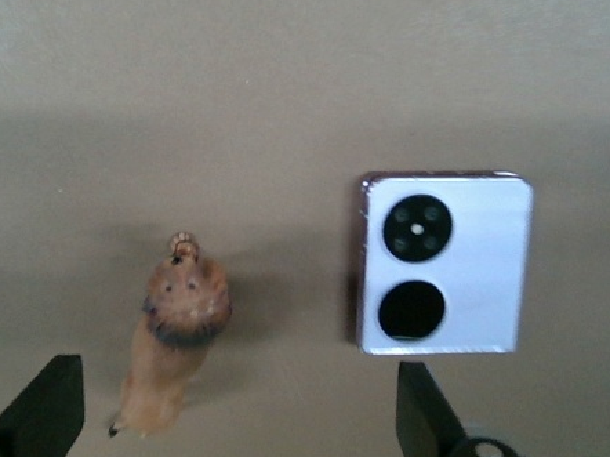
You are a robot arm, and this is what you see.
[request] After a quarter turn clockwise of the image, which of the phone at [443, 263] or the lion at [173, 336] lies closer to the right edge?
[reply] the phone
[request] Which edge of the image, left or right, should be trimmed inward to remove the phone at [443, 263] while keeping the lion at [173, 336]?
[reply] right
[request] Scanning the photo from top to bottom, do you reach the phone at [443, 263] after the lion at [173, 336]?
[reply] no
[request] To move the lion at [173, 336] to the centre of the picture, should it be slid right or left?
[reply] right
